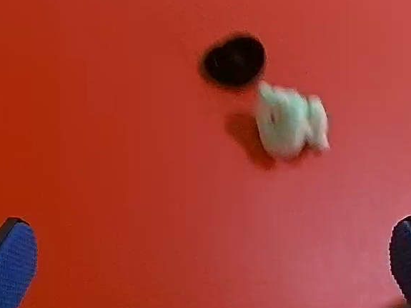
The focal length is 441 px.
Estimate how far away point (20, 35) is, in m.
0.284
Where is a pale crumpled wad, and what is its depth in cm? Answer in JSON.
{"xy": [290, 121], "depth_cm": 24.6}
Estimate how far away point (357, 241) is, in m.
0.239
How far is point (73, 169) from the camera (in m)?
0.237
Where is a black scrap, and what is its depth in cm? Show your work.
Location: (234, 61)
Endpoints: (205, 78), (264, 49)
Size in pixels = sqrt((264 - 205)^2 + (78 - 49)^2) = 66 px
Physical size ≈ 4.3 cm
Depth = focal length * physical size / size in pixels = 441 * 4.3 / 66 = 28.7 cm
